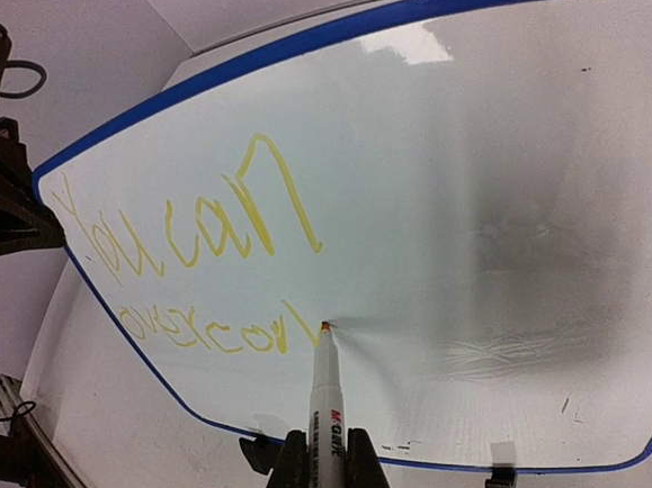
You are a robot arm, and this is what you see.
Let me know the depth of the marker @ (323, 388). Answer: Depth: 11 centimetres.
What is the direct line distance between the spot at pixel (574, 472) and the marker @ (323, 388)? Answer: Looks like 15 centimetres.
How far is the spot at pixel (252, 232) from me, looking through this camera? Answer: About 13 centimetres.
ok so the spot at pixel (450, 104) and the spot at pixel (35, 47), which one is further away from the camera in this shot Answer: The spot at pixel (35, 47) is further away.
Let me know the depth of the spot at pixel (574, 472). Answer: Close to 15 centimetres.
Need depth of the spot at pixel (514, 264) from the camera. Answer: Close to 10 centimetres.
What's farther from the viewpoint: the spot at pixel (176, 47) or the spot at pixel (609, 435)? Answer: Looks like the spot at pixel (176, 47).
Tell me the distance between the spot at pixel (609, 435) and the spot at pixel (514, 264). Answer: Looks like 11 centimetres.
